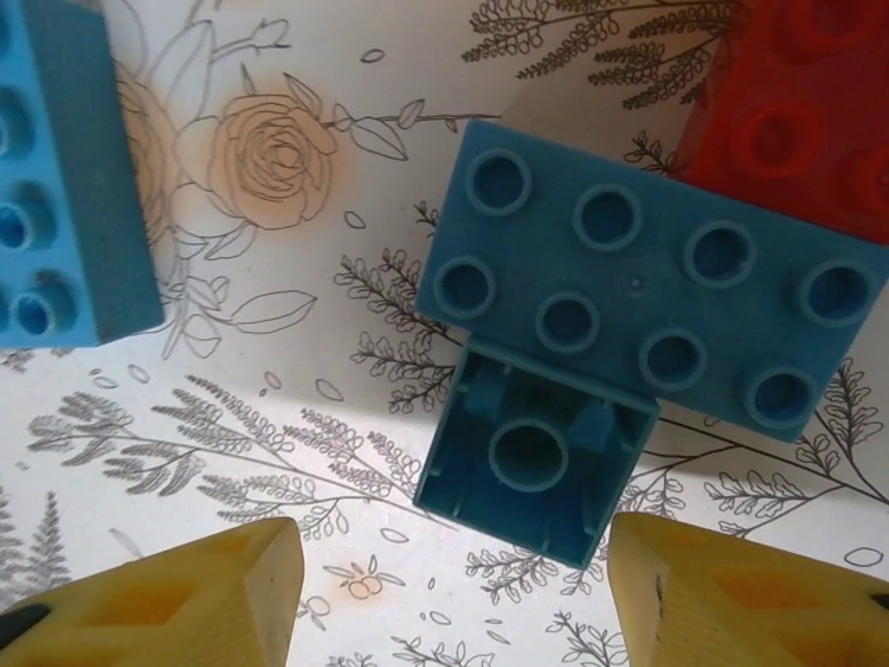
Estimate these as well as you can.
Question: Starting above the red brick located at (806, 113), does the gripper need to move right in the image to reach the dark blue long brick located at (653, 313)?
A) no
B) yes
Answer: A)

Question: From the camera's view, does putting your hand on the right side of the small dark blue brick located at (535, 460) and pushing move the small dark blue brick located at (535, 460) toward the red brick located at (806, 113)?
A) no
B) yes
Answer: A)

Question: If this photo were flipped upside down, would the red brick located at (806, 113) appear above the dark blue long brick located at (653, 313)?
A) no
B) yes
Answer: A)

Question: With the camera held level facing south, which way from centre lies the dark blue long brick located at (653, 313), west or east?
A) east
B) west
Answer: B)

